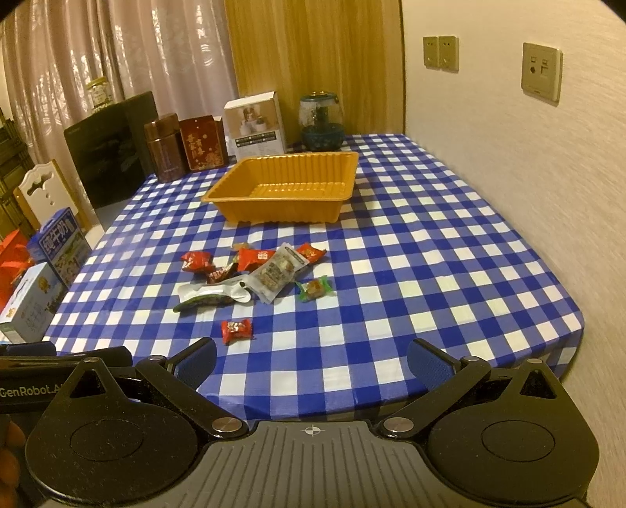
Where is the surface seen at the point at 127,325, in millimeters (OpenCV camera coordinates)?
(-275, 82, 368)

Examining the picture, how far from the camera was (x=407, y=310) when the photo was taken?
345 mm

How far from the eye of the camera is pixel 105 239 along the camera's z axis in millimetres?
567

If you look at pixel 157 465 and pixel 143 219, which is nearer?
pixel 157 465

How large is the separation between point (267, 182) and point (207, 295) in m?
0.38

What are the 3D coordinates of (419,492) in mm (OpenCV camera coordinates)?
(19, 39, 37)

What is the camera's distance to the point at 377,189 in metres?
0.59

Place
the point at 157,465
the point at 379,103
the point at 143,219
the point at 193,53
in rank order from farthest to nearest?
the point at 193,53 > the point at 379,103 > the point at 143,219 > the point at 157,465

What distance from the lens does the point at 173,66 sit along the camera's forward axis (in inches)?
48.88

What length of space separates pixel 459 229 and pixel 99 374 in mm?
515

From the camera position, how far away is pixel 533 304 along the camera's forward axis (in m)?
0.32

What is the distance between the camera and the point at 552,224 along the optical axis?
13.53 inches

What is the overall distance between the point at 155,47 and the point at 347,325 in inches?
71.93

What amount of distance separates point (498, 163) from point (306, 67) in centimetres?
59.8

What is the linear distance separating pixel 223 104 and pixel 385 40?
1.12 metres

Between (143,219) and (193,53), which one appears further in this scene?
(193,53)

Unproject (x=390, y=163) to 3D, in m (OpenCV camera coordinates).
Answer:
(0.197, -0.270, 0.688)

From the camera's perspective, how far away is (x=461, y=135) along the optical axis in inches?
21.88

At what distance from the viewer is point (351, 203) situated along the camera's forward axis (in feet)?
1.82

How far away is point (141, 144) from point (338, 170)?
0.78 m

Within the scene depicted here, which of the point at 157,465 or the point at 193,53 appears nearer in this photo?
the point at 157,465

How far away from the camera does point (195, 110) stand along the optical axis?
1.48 metres

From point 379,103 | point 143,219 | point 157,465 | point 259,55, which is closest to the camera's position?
point 157,465
